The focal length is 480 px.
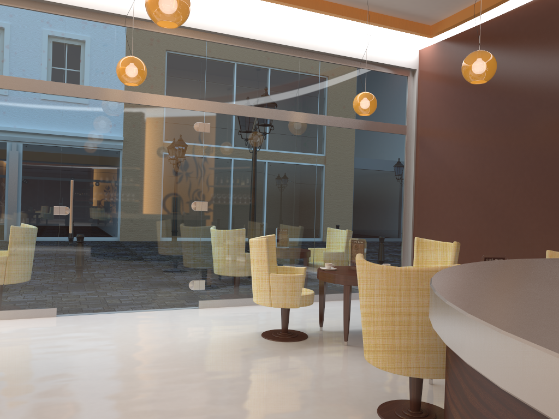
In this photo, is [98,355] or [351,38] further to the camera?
[351,38]

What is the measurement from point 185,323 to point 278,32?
3.93m

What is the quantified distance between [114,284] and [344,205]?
10.9 feet

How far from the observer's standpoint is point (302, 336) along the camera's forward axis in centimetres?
490

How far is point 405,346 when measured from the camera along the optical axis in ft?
9.16

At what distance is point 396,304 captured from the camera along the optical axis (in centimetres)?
280

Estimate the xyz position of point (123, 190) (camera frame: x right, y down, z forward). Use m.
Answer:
(-1.86, -0.22, 5.75)

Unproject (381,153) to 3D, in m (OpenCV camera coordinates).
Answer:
(1.54, -0.85, 7.27)

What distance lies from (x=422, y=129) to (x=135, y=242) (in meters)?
4.46

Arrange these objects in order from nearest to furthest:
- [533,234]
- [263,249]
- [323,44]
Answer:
[263,249], [533,234], [323,44]

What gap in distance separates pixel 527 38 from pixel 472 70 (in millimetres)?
1958

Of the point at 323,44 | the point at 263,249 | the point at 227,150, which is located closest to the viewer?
the point at 263,249

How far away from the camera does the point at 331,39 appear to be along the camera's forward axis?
6786mm

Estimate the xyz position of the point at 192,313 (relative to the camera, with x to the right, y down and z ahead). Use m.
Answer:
(-1.05, 1.26, 5.86)

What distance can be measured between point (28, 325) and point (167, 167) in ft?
7.59

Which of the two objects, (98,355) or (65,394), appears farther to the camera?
(98,355)

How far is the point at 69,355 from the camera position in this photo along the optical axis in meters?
4.09

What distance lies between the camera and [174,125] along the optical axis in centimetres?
599

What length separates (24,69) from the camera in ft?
17.4

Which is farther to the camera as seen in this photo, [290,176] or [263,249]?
[290,176]

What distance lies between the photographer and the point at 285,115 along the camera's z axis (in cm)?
659

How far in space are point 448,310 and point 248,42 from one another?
5.87 meters

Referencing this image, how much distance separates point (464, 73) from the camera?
4.37 m
